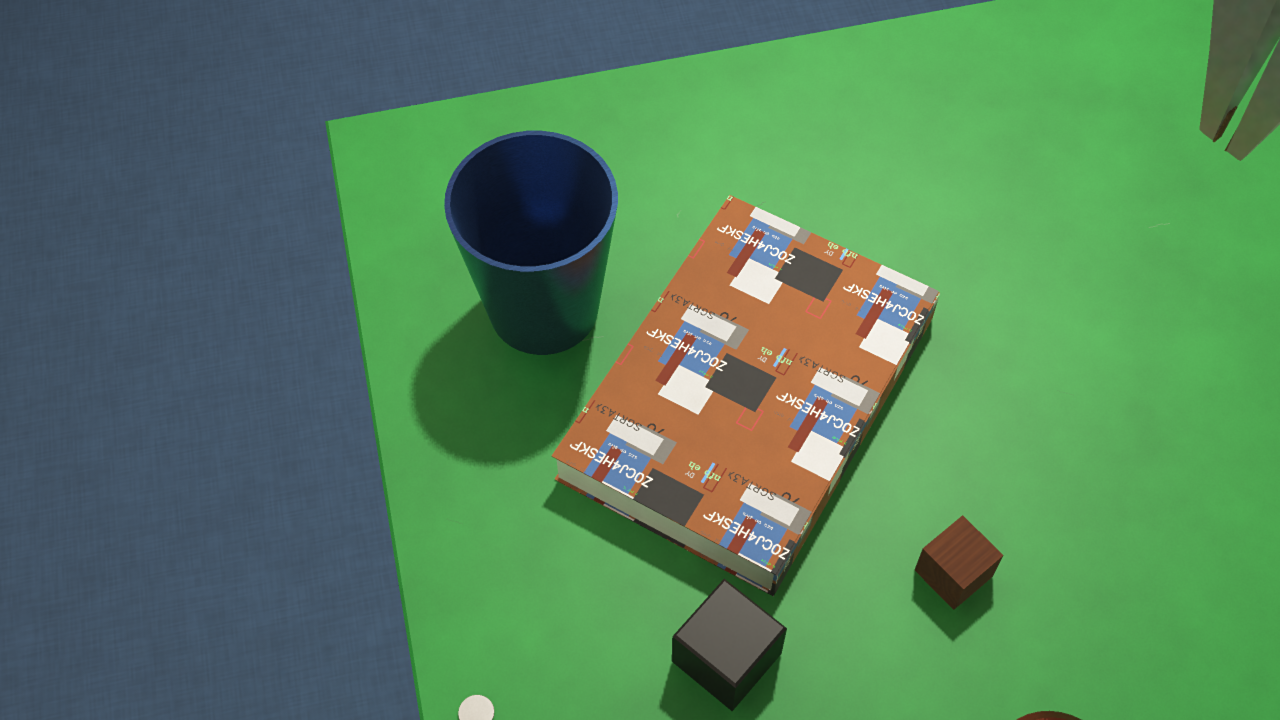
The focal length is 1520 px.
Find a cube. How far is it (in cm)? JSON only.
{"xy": [958, 562], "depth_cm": 77.1}
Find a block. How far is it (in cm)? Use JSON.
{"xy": [728, 644], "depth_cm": 73.9}
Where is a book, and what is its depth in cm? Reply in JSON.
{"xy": [746, 392], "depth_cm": 82.1}
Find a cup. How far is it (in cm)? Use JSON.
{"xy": [535, 224], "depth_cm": 86.8}
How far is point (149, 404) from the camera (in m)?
1.684
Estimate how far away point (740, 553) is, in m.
0.774
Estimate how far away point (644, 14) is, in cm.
196.7
